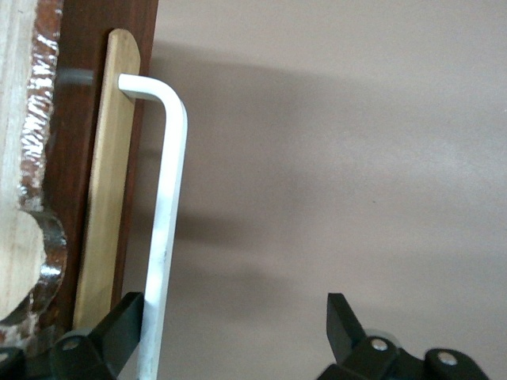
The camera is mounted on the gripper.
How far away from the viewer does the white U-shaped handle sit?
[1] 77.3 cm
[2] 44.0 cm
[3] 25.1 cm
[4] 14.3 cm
4
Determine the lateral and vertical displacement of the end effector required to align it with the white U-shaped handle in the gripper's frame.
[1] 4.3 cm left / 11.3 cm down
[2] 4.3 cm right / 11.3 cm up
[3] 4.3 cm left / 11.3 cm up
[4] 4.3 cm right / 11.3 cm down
3
